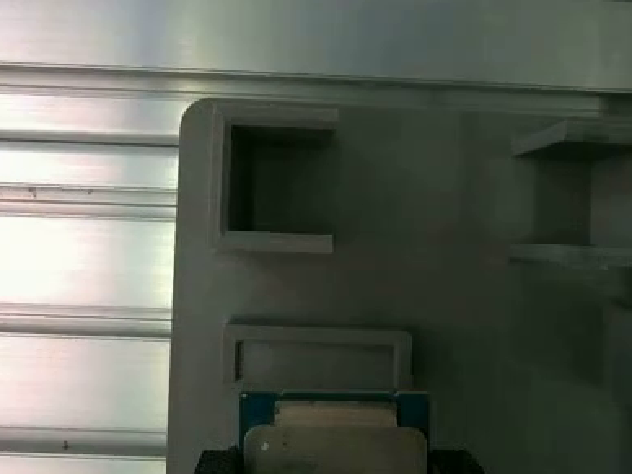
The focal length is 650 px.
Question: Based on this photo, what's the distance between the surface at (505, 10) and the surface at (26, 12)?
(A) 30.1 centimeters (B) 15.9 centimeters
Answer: (B)

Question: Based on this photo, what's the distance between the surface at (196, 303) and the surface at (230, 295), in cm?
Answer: 1.1 centimeters

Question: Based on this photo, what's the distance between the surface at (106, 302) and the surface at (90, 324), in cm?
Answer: 1.0 centimeters

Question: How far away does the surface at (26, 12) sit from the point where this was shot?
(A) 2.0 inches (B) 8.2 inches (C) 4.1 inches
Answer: (B)

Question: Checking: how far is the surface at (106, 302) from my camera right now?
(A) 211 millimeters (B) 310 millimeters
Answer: (A)

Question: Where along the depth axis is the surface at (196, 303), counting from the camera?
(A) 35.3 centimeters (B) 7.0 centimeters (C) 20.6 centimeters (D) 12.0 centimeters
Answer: (C)

